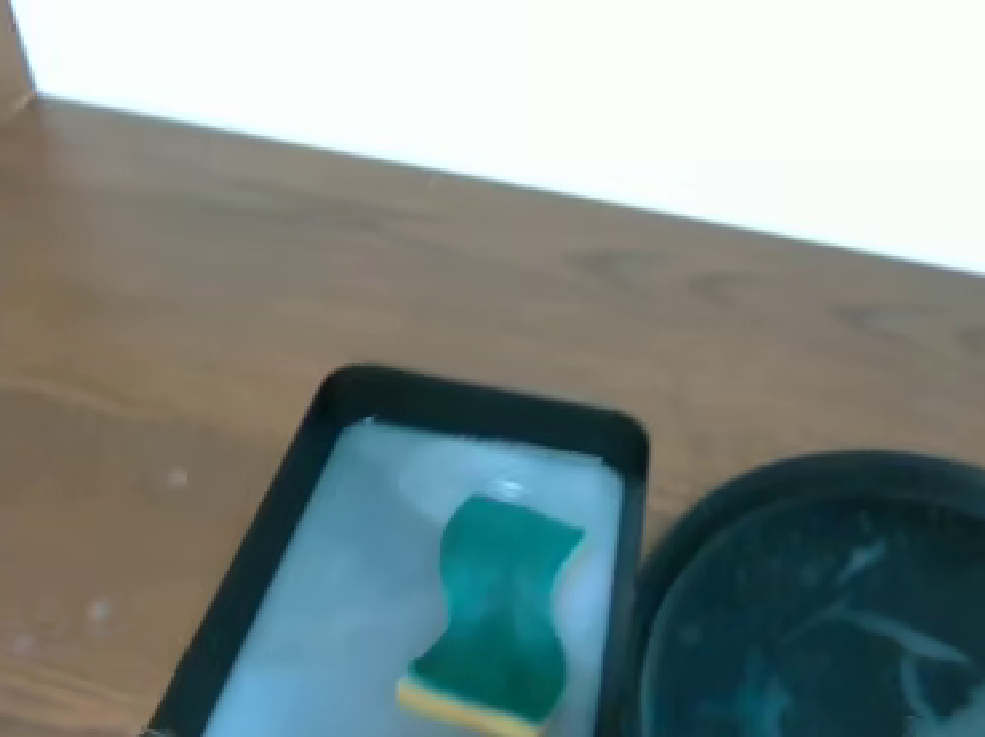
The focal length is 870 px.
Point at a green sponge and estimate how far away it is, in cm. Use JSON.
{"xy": [484, 682], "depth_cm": 38.2}
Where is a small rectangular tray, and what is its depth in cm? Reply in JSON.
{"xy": [383, 393], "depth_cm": 50.5}
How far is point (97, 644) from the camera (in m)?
0.41
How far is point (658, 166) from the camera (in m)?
0.69
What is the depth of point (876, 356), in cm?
61.6
